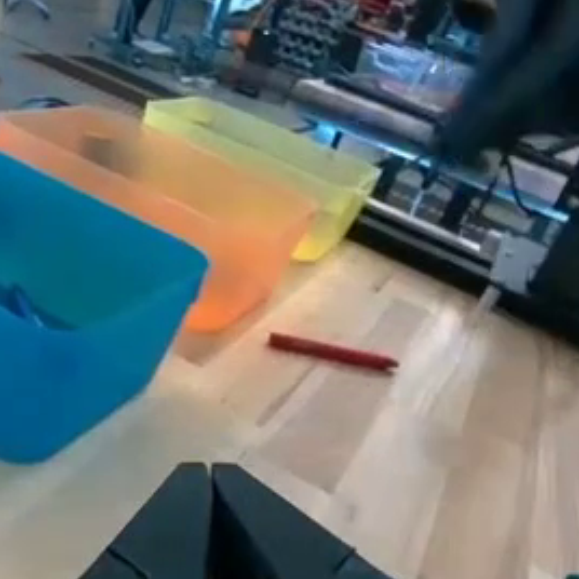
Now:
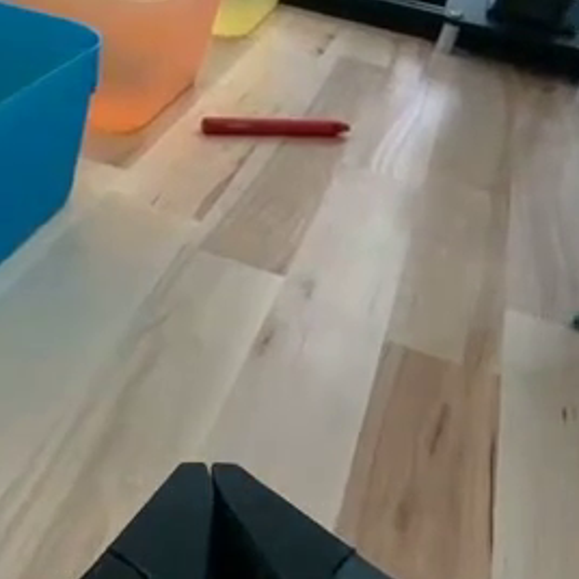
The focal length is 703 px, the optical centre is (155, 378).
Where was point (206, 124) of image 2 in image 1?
[273, 337]
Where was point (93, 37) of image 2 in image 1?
[204, 262]
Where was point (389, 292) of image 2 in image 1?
[425, 528]
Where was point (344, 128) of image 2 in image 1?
[394, 364]
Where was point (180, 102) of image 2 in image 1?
[254, 312]
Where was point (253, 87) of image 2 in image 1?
[317, 310]
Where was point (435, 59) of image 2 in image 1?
[477, 314]
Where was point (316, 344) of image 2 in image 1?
hidden
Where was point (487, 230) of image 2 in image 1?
[516, 483]
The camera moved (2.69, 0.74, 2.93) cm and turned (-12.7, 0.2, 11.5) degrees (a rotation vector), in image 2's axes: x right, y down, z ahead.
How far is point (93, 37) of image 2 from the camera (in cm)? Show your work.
Same point in image 1: (204, 262)
Lens distortion: small
Without the rotation = (204, 262) rotated by (12.7, -0.2, -11.5) degrees = (163, 86)
Shift in x = 163 - 93 = 70 px
Pixels from centre = 163 - 155 = 8 px
Depth = (focal length × move right - pixels from centre × move ahead) / shift = (703 × 2.69 - 8 × 2.93) / 70 = (1891.07 - 23.44) / 70 = 1867.63 / 70 = 26.7 cm
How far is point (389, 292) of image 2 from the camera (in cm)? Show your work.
Same point in image 1: (425, 528)
Lens distortion: small
Without the rotation = (425, 528) rotated by (12.7, -0.2, -11.5) degrees = (427, 316)
Shift in x = 427 - 389 = 38 px
Pixels from centre = 427 - 155 = 272 px
Depth = (focal length × move right - pixels from centre × move ahead) / shift = (703 × 2.69 - 272 × 2.93) / 38 = (1891.07 - 796.96) / 38 = 1094.11 / 38 = 28.8 cm
